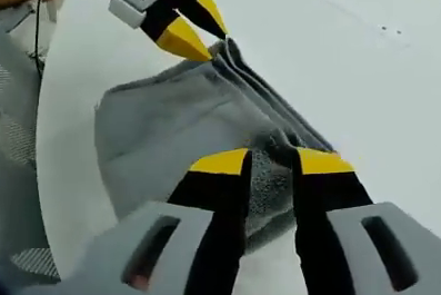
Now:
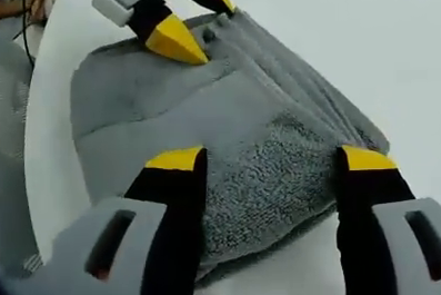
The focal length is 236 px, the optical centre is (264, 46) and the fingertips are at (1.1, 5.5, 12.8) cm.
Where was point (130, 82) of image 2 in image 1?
[146, 108]
